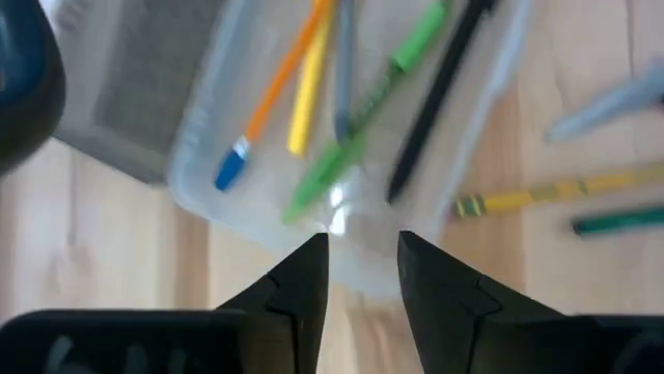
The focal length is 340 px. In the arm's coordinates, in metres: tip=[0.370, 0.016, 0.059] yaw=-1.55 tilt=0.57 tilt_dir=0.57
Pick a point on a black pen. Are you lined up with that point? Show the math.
Black pen: pixel (464, 36)
Going straight down, the gripper lands at: (396, 242)
Gap right in the image ≈ 0.037 m
Gap up in the image ≈ 0.096 m
Image right, in the arm's axes = (cos(yaw), sin(yaw)) = (cos(-1.55), sin(-1.55)) = (0.021, -1.000)
Image up, in the arm's axes = (-sin(yaw), cos(yaw)) = (1.000, 0.021)
Move = gap right × image right + gap up × image up = 0.037 × (0.021, -1.000) + 0.096 × (1.000, 0.021) = (0.097, -0.035) m
Target = tip + move = (0.370, 0.016) + (0.097, -0.035) = (0.467, -0.019) m
Length of the move = √(0.097² + (-0.035)²) = 0.103 m
Lined up (within 0.02 m)? 0.103 ≥ 0.02, so no
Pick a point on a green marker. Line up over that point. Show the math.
Green marker: pixel (342, 155)
Going straight down, the gripper lands at: (396, 242)
Gap right in the image ≈ -0.024 m
Gap up in the image ≈ 0.045 m
Image right, in the arm's axes = (cos(yaw), sin(yaw)) = (cos(-1.55), sin(-1.55)) = (0.021, -1.000)
Image up, in the arm's axes = (-sin(yaw), cos(yaw)) = (1.000, 0.021)
Move = gap right × image right + gap up × image up = -0.024 × (0.021, -1.000) + 0.045 × (1.000, 0.021) = (0.044, 0.025) m
Target = tip + move = (0.370, 0.016) + (0.044, 0.025) = (0.414, 0.041) m
Length of the move = √(0.044² + 0.025²) = 0.051 m
Lined up to begin with (within 0.02 m)? 0.051 ≥ 0.02, so no
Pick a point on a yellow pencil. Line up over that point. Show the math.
Yellow pencil: pixel (314, 58)
Going straight down, the gripper lands at: (396, 242)
Gap right in the image ≈ -0.037 m
Gap up in the image ≈ 0.096 m
Image right, in the arm's axes = (cos(yaw), sin(yaw)) = (cos(-1.55), sin(-1.55)) = (0.021, -1.000)
Image up, in the arm's axes = (-sin(yaw), cos(yaw)) = (1.000, 0.021)
Move = gap right × image right + gap up × image up = -0.037 × (0.021, -1.000) + 0.096 × (1.000, 0.021) = (0.095, 0.039) m
Target = tip + move = (0.370, 0.016) + (0.095, 0.039) = (0.465, 0.055) m
Length of the move = √(0.095² + 0.039²) = 0.103 m
Lined up to begin with (within 0.02 m)? 0.103 ≥ 0.02, so no
